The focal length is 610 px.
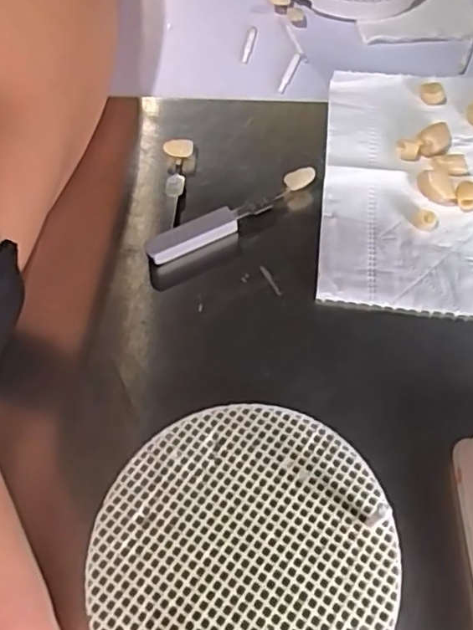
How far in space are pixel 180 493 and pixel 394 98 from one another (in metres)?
0.18

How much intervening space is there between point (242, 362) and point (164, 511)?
0.05 m

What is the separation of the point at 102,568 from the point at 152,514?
17 millimetres

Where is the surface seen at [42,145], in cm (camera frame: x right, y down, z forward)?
(-6.2, -5.4, 19.2)

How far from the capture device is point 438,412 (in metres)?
0.19

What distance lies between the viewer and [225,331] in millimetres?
203

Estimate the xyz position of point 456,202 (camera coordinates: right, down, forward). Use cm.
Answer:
(8.2, -4.2, 21.7)

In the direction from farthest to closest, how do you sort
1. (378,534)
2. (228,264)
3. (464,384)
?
1. (228,264)
2. (464,384)
3. (378,534)

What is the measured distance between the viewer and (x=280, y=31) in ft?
0.90

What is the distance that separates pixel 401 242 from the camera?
8.42 inches

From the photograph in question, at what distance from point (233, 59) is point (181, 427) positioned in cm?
17.2

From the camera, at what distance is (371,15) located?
0.27 m

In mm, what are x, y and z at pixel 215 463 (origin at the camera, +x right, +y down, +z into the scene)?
(-5, 40, 175)

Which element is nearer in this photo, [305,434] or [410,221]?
[305,434]

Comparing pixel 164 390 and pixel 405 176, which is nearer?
pixel 164 390

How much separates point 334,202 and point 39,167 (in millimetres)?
104

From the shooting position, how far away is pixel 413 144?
0.23 metres

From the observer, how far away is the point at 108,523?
16.9 cm

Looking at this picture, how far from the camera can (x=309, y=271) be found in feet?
0.69

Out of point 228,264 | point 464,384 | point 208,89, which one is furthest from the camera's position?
point 208,89

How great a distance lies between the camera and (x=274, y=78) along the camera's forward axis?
0.844 ft

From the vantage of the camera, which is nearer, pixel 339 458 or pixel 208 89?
pixel 339 458

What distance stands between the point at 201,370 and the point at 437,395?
0.07 m
